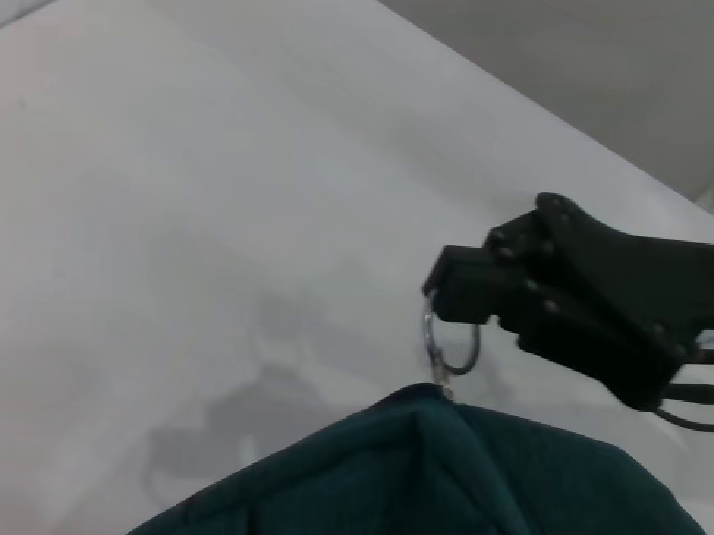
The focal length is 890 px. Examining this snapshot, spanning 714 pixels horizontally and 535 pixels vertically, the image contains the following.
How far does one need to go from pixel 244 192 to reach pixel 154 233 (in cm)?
6.9

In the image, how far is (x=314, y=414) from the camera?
0.413 m

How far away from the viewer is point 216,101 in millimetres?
537

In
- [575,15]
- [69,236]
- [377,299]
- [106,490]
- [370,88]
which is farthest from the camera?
[575,15]

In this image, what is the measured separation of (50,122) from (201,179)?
83mm

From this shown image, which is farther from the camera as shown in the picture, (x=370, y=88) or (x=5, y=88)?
(x=370, y=88)

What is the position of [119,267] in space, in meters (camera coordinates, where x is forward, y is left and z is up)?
(0.417, 0.112, 0.000)

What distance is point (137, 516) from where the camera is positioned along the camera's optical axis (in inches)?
13.33

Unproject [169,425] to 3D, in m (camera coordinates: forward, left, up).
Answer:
(0.372, 0.079, -0.067)

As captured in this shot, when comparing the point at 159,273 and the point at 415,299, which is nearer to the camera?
the point at 159,273

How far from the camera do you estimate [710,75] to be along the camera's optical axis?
4.568 feet

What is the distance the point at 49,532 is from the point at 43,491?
1.6cm

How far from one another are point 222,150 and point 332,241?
83mm

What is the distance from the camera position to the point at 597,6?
4.498ft

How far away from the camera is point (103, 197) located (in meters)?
0.443

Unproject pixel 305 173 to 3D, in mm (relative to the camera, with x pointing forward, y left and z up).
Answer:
(531, 31, 56)

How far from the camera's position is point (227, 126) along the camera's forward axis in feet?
1.730

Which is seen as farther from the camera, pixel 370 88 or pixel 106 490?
pixel 370 88

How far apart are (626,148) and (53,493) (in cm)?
131.9

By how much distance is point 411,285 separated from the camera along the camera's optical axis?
0.507m

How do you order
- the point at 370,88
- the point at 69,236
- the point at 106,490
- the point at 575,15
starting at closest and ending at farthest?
the point at 106,490
the point at 69,236
the point at 370,88
the point at 575,15

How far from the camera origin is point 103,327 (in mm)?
391

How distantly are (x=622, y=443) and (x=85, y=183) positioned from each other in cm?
31.8
